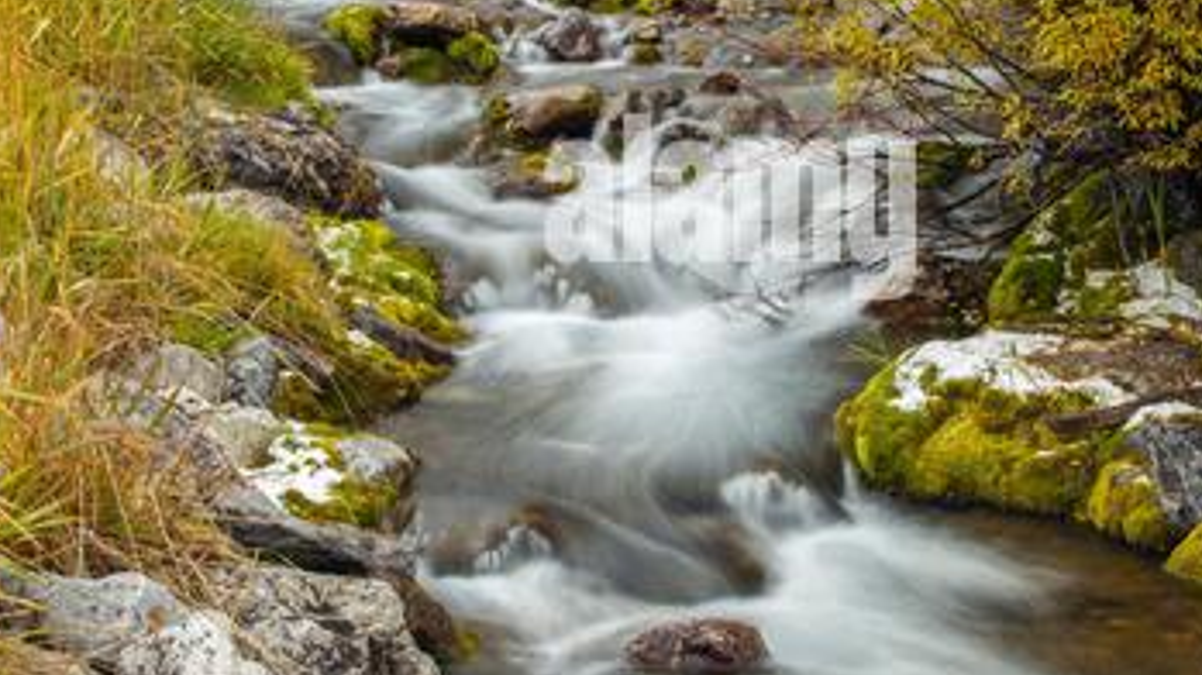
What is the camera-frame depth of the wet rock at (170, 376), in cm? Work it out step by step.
Opposite edges: (130, 361), (225, 384)
Physical size across the view: about 39.3 cm
Apparent size = sqrt((225 - 130)^2 + (384 - 361)^2) = 98 px
Focal length: about 1720 px
Depth = focal length * physical size / apparent size = 1720 * 39.3 / 98 = 689.8 cm
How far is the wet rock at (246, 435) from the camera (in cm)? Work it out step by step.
Opposite edges: (204, 412), (265, 461)
Physical size across the view: about 31.5 cm
Apparent size = sqrt((265 - 204)^2 + (461 - 412)^2) = 78 px
Depth = focal length * physical size / apparent size = 1720 * 31.5 / 78 = 694.6 cm
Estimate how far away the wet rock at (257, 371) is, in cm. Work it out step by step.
Opposite edges: (254, 334), (254, 406)
Physical size across the view: about 31.8 cm
Apparent size = 406 - 334 = 72 px
Depth = focal length * physical size / apparent size = 1720 * 31.8 / 72 = 759.7 cm
